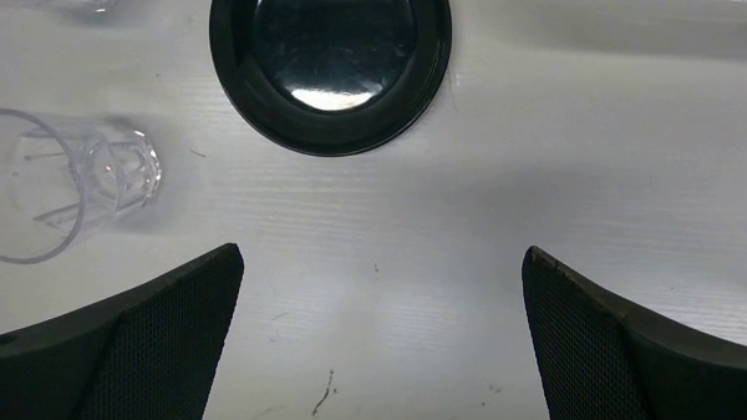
[request] If someone looks at this photo as it is, which side, right or left, should they search for the cup?
[reply] left
[request] After mirroring the image top-to-bottom, on which side of the gripper, right or left, would the cup sit?
[reply] left
